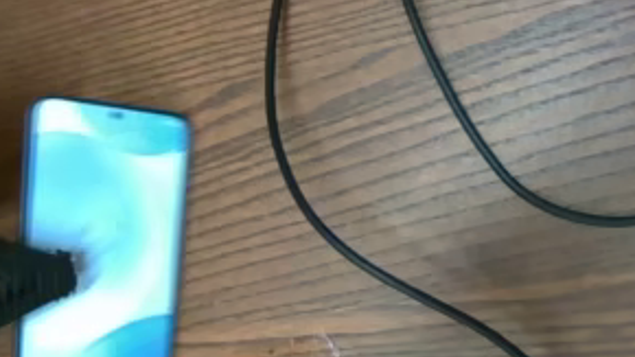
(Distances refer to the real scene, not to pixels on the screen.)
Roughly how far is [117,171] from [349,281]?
0.403ft

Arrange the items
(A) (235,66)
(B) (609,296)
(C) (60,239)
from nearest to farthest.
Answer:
(B) (609,296)
(C) (60,239)
(A) (235,66)

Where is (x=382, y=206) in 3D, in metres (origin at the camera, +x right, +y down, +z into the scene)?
(0.031, 0.014, 0.339)

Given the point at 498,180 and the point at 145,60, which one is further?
the point at 145,60

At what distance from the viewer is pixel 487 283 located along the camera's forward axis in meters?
0.324

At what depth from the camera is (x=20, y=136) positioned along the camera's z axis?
0.399 meters

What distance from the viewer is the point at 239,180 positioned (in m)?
0.361

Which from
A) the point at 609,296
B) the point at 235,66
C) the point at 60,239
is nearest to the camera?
the point at 609,296

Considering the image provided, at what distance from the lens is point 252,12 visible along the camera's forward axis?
1.187 feet

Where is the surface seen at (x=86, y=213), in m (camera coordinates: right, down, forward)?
(-0.109, 0.017, 0.342)

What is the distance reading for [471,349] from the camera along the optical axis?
32.5 centimetres

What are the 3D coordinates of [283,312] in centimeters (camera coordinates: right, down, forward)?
(-1.7, 6.7, 35.2)

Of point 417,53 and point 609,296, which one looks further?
point 417,53

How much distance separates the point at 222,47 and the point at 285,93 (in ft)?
0.134

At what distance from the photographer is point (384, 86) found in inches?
13.42

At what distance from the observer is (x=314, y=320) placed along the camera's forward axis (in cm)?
34.7

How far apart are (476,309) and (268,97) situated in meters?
0.143

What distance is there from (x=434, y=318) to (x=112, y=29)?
0.222m

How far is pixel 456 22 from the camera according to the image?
33.2 centimetres

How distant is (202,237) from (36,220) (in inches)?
3.10

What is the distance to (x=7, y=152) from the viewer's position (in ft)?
1.317

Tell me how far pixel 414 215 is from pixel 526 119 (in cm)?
6.7

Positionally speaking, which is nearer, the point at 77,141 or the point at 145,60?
the point at 77,141
